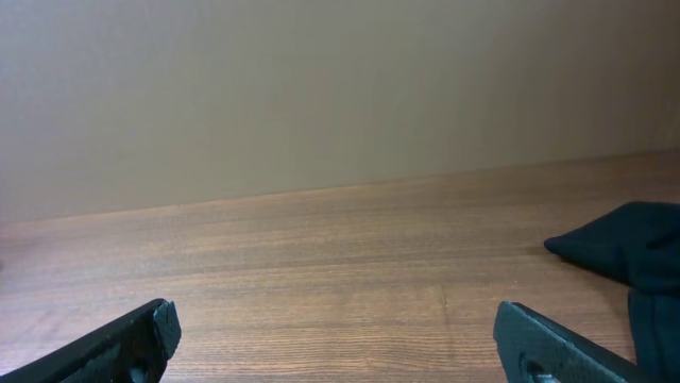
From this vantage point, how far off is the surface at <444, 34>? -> The surface at <444, 34> sits about 0.502 m away.
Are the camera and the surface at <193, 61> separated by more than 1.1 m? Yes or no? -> no
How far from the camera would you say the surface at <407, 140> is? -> I'd estimate 0.583 m.
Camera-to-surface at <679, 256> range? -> It's 0.325 m away.
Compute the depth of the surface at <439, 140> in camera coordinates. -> Somewhere near 0.578 m.
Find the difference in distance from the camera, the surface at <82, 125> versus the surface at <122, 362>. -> About 0.539 m.
